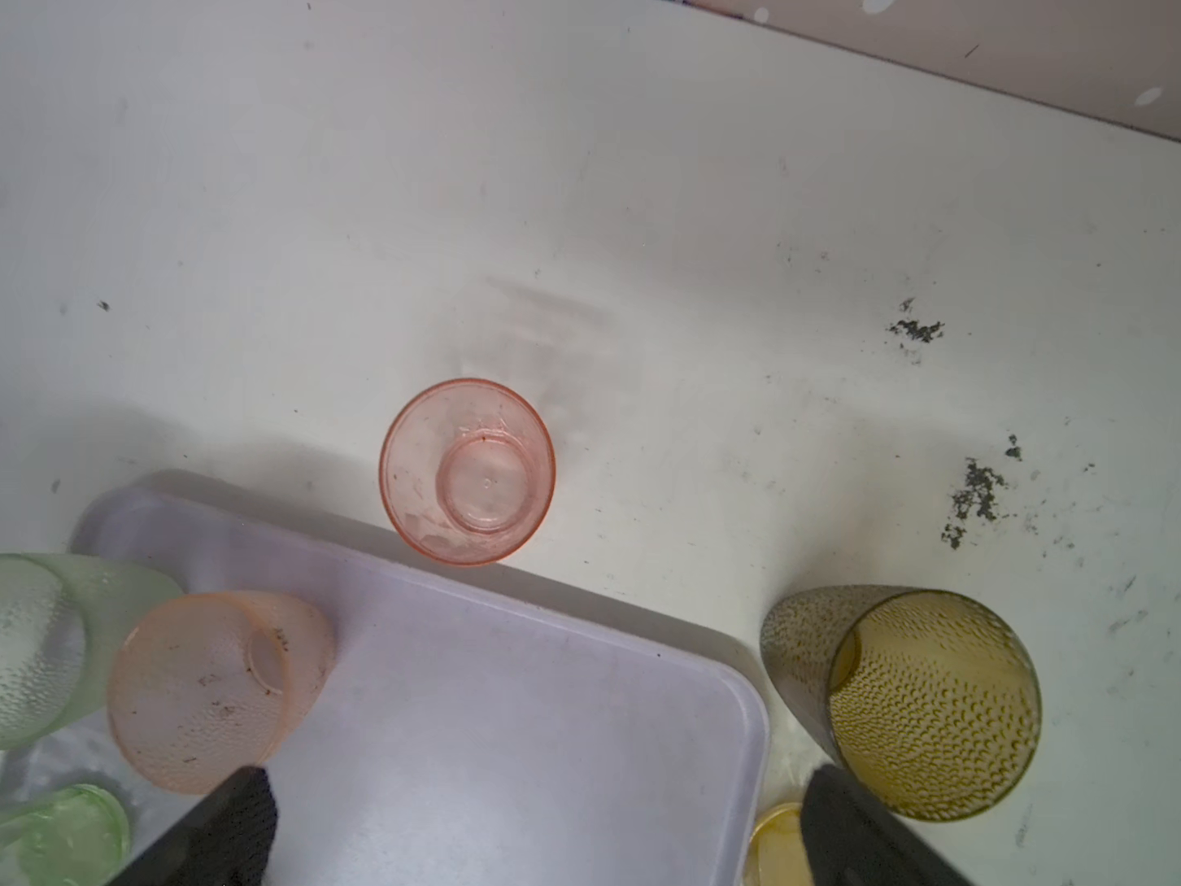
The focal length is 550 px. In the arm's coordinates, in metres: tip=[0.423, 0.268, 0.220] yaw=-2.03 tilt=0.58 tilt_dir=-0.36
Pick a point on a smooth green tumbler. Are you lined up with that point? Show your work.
Smooth green tumbler: pixel (29, 621)
Spot straight below the gripper: (558, 625)
Error right in the image ≈ -0.217 m
Error up in the image ≈ 0.010 m
Image right, in the arm's axes = (cos(yaw), sin(yaw)) = (cos(-2.03), sin(-2.03)) = (-0.443, -0.896)
Image up, in the arm's axes = (-sin(yaw), cos(yaw)) = (0.896, -0.443)
Move = error right × image right + error up × image up = -0.217 × (-0.443, -0.896) + 0.010 × (0.896, -0.443) = (0.105, 0.190) m
Target = tip + move = (0.423, 0.268) + (0.105, 0.190) = (0.528, 0.458) m
Distance to move = √(0.105² + 0.190²) = 0.217 m
Lined up (within 0.02 m)? 0.217 ≥ 0.02, so no
